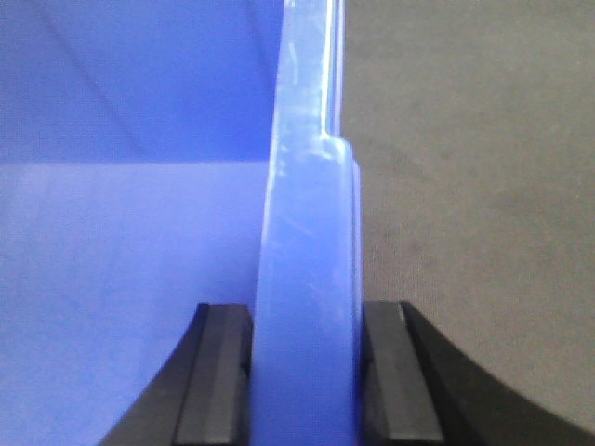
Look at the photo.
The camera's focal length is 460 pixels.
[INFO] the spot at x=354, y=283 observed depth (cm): 10.4
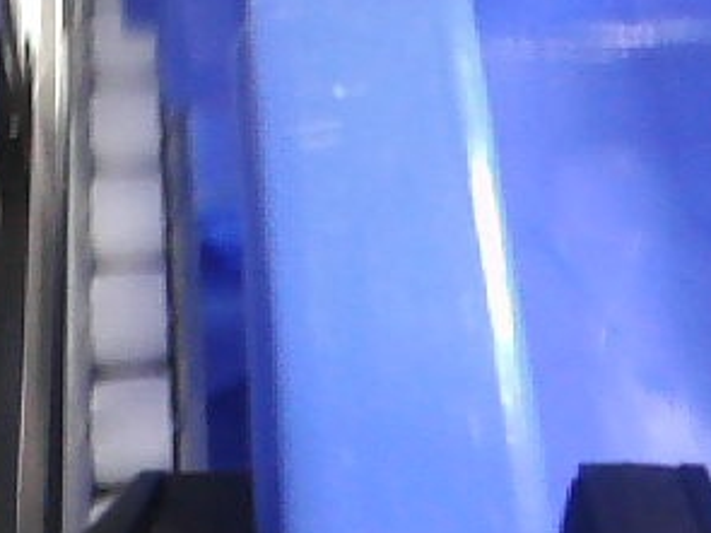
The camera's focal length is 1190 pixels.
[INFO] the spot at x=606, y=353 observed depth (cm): 28.9
